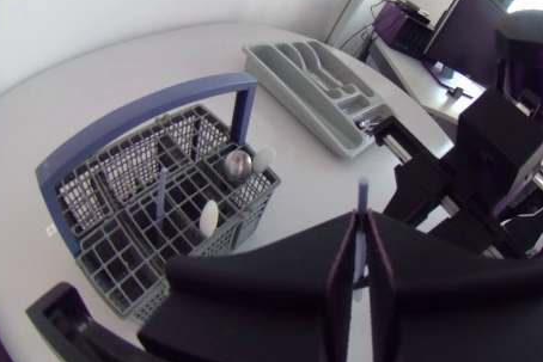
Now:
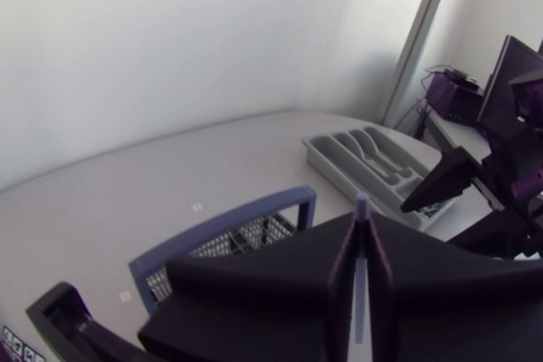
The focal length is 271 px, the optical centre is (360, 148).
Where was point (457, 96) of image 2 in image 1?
[406, 26]
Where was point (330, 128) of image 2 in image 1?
[273, 38]
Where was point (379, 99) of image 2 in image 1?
[325, 20]
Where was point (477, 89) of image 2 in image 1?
[428, 23]
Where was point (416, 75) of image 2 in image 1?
[366, 2]
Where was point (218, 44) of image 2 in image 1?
out of view
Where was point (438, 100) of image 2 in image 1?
[385, 28]
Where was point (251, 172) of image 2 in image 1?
[186, 80]
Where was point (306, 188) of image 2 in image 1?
[246, 75]
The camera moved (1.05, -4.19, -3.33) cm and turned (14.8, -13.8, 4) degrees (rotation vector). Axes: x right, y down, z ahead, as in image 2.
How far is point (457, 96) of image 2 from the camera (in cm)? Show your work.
In image 1: (406, 26)
Lens distortion: too large to triangulate
Depth by eye ≈ 132.6 cm
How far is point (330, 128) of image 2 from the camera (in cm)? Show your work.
In image 1: (273, 38)
Lens distortion: too large to triangulate
Depth by eye ≈ 89.4 cm
